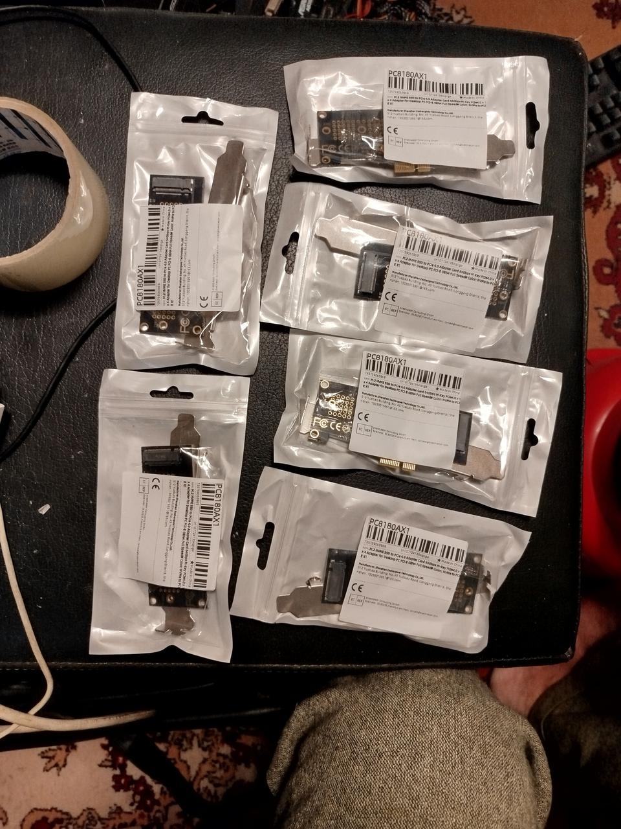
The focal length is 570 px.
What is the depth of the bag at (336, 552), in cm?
32.1
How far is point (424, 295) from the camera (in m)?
0.318
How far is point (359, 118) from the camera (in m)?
0.321
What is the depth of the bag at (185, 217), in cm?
32.7
